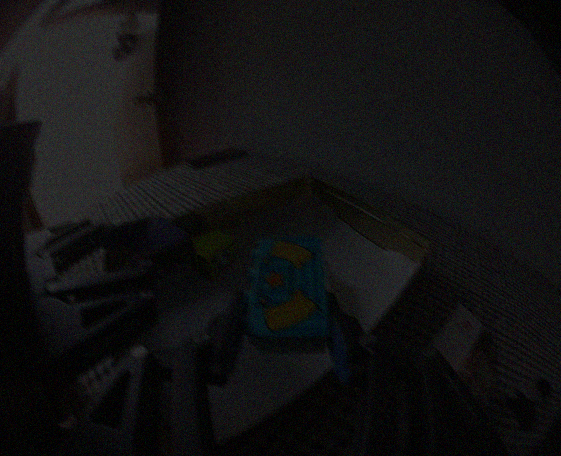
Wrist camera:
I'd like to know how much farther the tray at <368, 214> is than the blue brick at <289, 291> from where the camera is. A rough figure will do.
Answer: 6in
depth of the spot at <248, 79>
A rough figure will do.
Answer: 18in
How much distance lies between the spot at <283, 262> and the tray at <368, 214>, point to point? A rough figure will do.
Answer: 7in
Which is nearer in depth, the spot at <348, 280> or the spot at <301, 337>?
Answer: The spot at <301, 337>
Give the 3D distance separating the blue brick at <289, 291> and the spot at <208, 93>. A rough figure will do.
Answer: 29in
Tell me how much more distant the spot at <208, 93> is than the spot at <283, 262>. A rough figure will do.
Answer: 18in
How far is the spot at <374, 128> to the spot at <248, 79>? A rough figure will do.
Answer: 15in
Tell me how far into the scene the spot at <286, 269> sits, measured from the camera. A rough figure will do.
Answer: 4in
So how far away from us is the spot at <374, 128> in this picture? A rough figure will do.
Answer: 15in
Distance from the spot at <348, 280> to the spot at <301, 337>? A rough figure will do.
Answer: 5in
